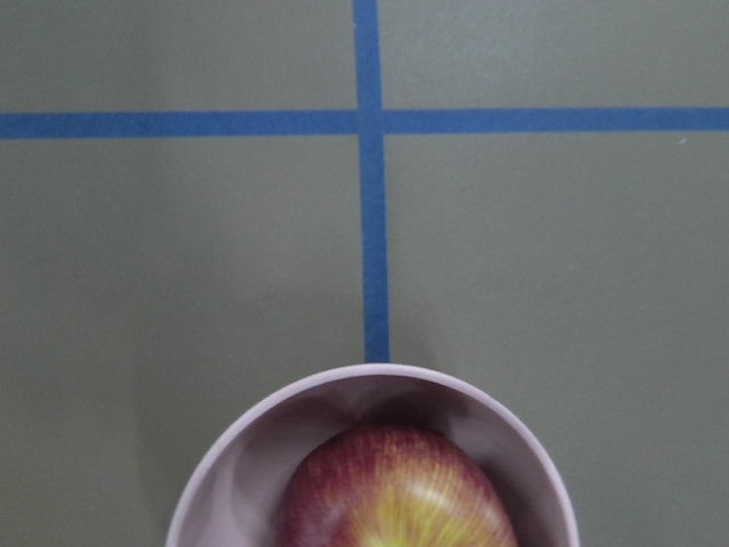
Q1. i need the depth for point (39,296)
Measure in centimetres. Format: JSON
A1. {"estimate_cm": 20.0}

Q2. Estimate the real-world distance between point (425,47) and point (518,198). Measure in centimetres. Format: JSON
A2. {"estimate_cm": 7.2}

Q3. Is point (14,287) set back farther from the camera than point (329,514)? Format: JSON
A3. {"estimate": true}

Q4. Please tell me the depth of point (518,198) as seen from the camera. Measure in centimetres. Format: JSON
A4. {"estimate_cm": 21.4}

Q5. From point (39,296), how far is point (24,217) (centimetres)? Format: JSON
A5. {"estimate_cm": 3.1}

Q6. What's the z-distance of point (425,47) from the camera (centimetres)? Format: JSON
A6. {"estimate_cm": 21.3}

